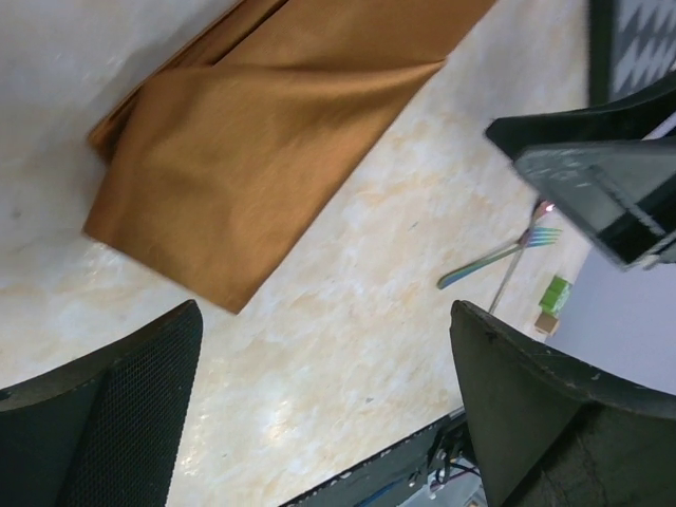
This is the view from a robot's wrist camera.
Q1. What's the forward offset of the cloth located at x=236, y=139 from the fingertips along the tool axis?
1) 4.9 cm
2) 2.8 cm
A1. 1

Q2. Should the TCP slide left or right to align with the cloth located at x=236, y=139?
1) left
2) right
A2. 1

